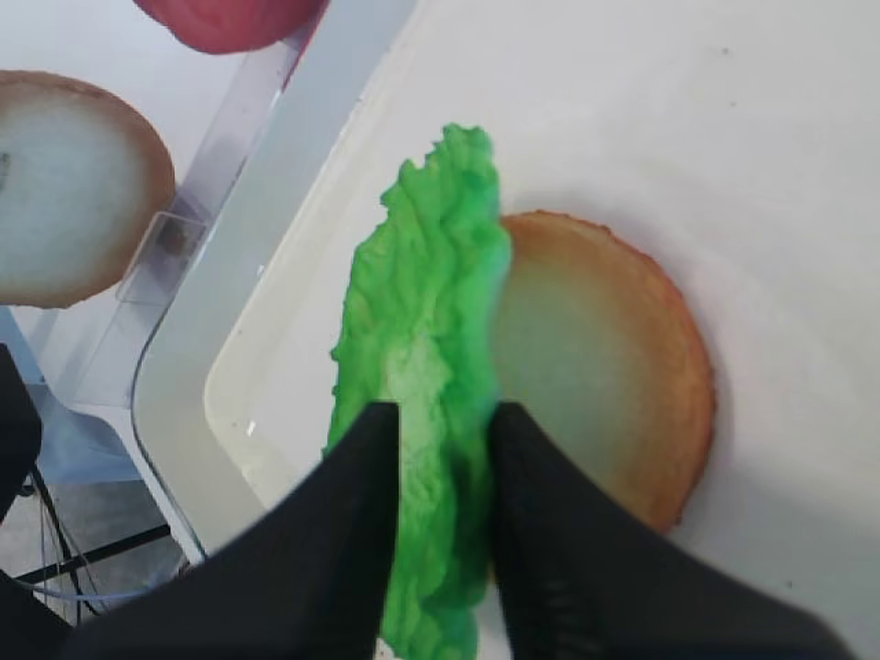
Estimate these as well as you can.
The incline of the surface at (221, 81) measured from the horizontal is 0 deg.
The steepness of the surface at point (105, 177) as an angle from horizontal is 88 deg.
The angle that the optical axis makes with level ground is 54 deg.
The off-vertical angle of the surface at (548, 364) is 87 deg.
